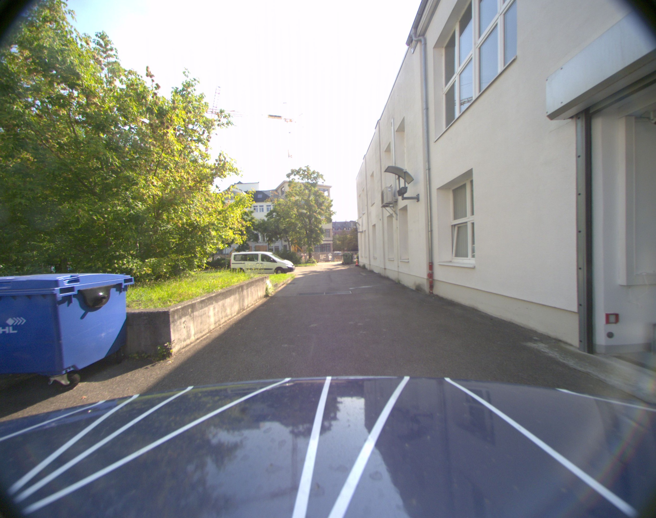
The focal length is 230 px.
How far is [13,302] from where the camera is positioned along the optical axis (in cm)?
231

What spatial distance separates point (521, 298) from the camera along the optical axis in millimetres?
4029

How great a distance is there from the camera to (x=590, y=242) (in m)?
2.98

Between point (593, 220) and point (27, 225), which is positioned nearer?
point (593, 220)

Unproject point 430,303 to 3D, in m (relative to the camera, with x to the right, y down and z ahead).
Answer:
(3.19, 1.33, 7.27)

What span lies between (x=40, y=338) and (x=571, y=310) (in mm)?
6413

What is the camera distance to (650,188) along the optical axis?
114 inches

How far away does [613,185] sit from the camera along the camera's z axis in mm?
2880

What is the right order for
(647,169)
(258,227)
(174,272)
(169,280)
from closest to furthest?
(647,169), (174,272), (169,280), (258,227)

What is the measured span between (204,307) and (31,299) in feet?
7.42

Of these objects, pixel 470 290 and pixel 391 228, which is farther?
pixel 391 228

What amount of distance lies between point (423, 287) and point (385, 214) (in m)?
5.85

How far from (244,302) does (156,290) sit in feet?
7.12

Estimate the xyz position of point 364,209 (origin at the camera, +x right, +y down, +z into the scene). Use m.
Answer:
(2.99, -4.47, 19.86)

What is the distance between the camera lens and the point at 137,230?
6085 millimetres

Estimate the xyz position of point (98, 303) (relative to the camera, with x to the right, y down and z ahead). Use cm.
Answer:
(-293, 53, 292)

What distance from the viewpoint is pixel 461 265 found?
21.9ft

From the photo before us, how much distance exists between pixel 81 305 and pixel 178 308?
4.95 feet

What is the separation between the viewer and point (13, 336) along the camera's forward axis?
2.36 meters

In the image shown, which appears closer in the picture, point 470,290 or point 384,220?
point 470,290

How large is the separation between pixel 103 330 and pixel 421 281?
26.3 feet

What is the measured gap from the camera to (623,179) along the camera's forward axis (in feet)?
9.41

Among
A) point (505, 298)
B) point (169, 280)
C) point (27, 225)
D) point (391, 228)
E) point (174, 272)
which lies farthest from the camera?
point (391, 228)
